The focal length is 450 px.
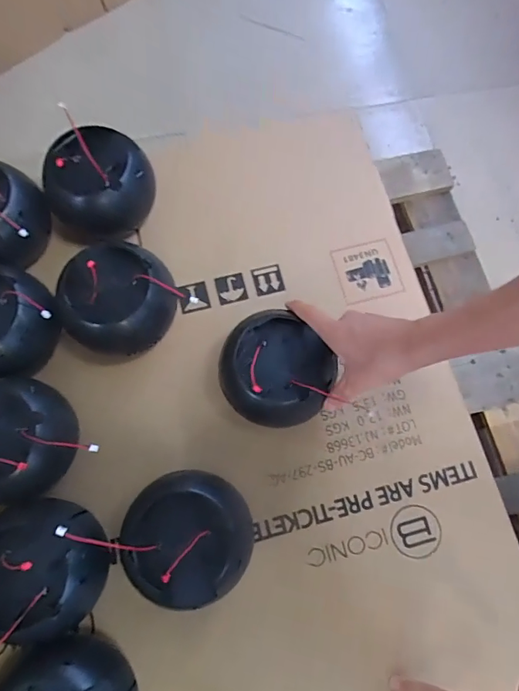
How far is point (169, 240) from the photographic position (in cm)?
71.2

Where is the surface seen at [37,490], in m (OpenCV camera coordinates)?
(-0.225, 0.149, 0.459)

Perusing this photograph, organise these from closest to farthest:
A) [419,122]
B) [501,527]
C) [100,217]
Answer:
[501,527] → [100,217] → [419,122]

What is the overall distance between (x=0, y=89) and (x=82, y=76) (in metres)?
0.149

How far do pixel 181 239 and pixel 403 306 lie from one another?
34.9 centimetres

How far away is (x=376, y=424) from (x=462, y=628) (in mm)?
245

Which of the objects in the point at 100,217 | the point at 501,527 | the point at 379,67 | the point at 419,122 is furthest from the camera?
the point at 379,67

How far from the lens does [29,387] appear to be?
1.575ft

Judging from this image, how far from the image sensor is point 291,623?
49.0cm

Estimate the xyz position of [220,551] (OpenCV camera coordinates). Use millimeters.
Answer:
(-37, 201, 429)

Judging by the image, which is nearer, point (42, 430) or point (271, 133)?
point (42, 430)

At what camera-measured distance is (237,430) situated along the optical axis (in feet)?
1.752

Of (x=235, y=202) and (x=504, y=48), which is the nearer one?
(x=235, y=202)

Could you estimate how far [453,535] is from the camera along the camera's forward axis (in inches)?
19.84

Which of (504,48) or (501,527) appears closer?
(501,527)

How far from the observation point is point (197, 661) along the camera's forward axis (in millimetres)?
467

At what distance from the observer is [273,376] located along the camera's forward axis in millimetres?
485

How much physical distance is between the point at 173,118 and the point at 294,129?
1.586 ft

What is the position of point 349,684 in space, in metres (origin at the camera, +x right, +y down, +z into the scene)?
(0.100, 0.378, 0.478)

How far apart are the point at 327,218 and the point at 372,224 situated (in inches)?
2.42

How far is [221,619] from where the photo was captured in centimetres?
48.4

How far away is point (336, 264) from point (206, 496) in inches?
13.56

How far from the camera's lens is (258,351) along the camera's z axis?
49.4 cm
